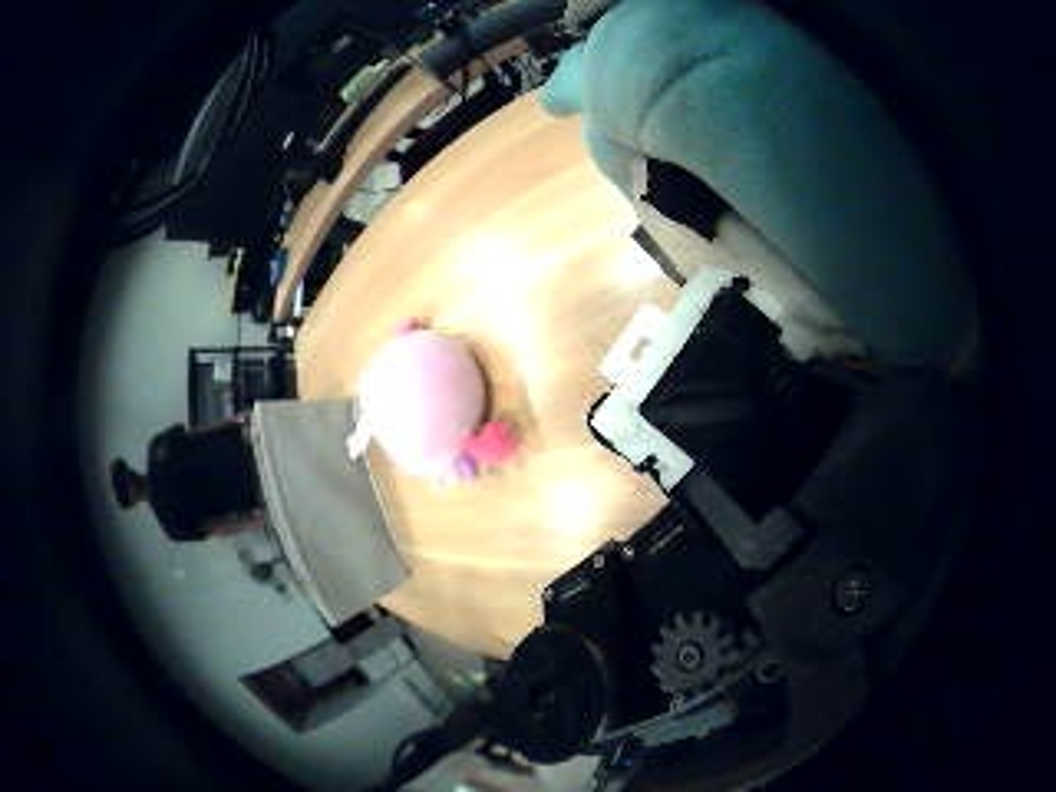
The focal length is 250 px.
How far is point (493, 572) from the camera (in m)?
0.252
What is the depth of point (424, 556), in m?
0.314
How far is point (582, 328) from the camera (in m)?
0.192
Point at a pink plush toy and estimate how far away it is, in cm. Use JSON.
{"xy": [424, 394], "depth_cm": 17.2}
